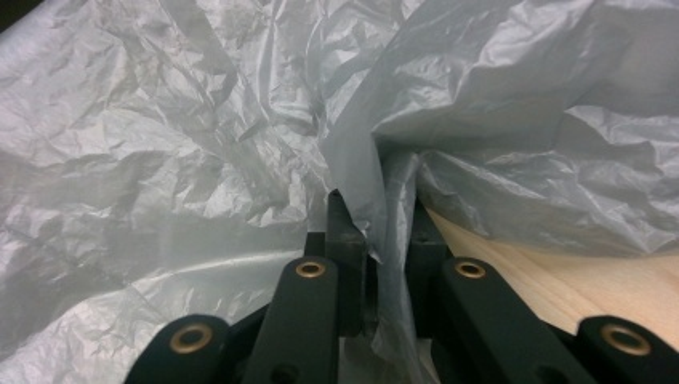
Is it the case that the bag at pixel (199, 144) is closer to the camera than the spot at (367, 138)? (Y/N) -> N
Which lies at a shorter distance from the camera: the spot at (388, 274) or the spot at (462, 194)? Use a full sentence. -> Looking at the spot at (388, 274) and the spot at (462, 194), the camera sits closer to the spot at (388, 274).
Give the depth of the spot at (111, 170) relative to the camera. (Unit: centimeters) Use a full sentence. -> Measured from the camera, the spot at (111, 170) is 17 cm away.
